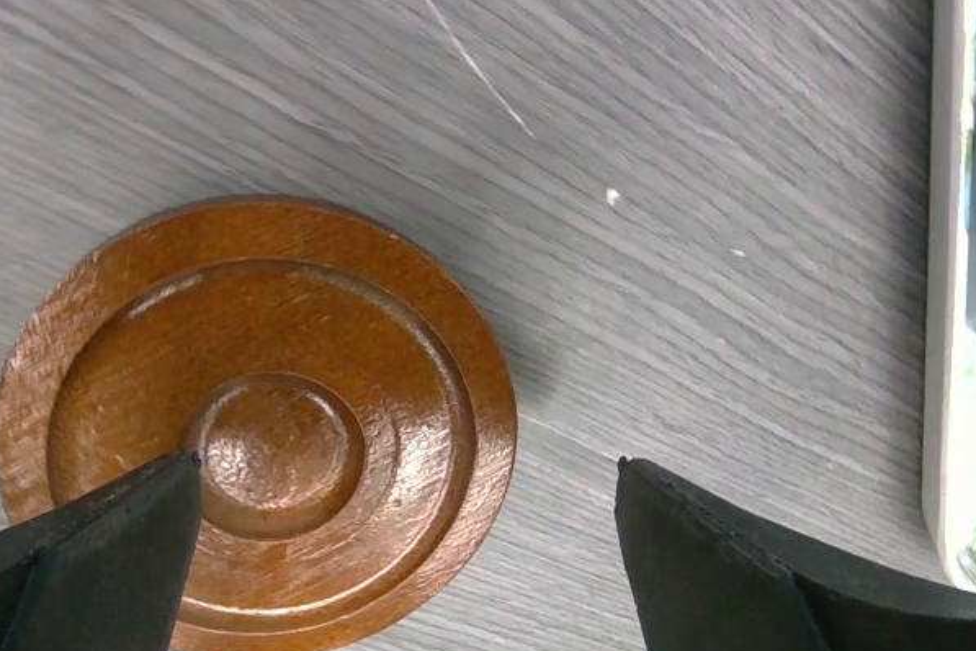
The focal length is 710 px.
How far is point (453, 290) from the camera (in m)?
0.147
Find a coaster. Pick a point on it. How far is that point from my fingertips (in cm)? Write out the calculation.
Where the fingertips would meet: pixel (406, 475), depth: about 14.9 cm
Coaster: pixel (257, 337), depth: about 14.3 cm
Forward = object depth - fingertip depth = 14.3 - 14.9 = -0.6 cm
Right of the fingertips: about -3.0 cm
Down from the fingertips: about -2.9 cm
Total distance = sqrt(forward^2 + right^2 + down^2) = sqrt((-0.6)^2 + (-3.0)^2 + (-2.9)^2) = 4.2 cm
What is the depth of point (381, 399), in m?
0.152
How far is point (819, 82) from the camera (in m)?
0.155
